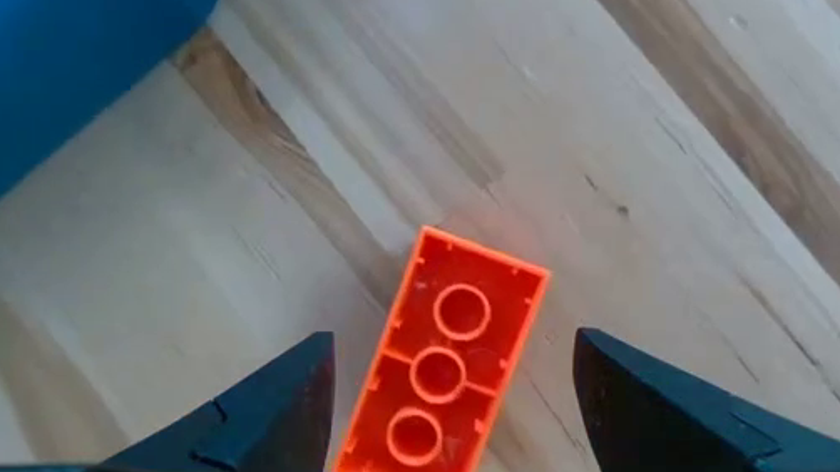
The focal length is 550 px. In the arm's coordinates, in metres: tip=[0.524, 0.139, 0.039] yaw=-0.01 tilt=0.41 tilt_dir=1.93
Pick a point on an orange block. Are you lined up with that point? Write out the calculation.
Orange block: pixel (467, 305)
Spot straight below the gripper: (467, 338)
Offset right in the picture: about 0.000 m
Offset up in the picture: about 0.008 m
Picture right, in the arm's axes = (cos(yaw), sin(yaw)) = (cos(-0.01), sin(-0.01)) = (1.000, -0.010)
Picture up, in the arm's axes = (-sin(yaw), cos(yaw)) = (0.010, 1.000)
Move = offset right * picture right + offset up * picture up = 0.000 * (1.000, -0.010) + 0.008 * (0.010, 1.000) = (0.000, 0.008) m
Goal = tip + move = (0.524, 0.139) + (0.000, 0.008) = (0.524, 0.147) m
Length of the move = sqrt(0.000^2 + 0.008^2) = 0.008 m
Lined up (within 0.02 m)? 0.008 < 0.02, so yes
